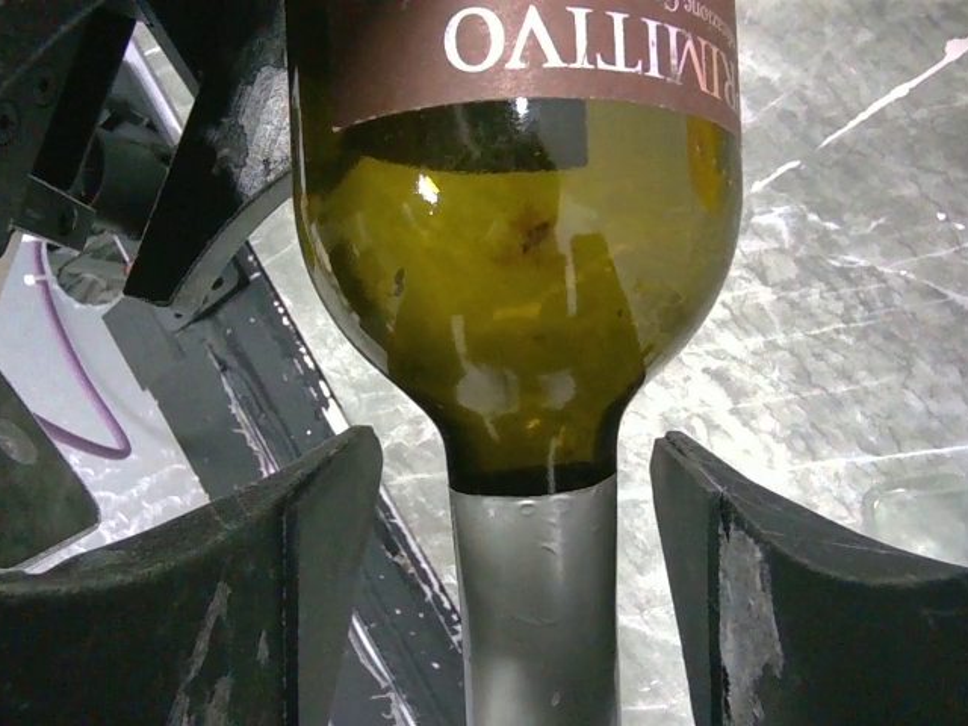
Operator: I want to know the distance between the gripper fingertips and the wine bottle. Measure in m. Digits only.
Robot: 0.076
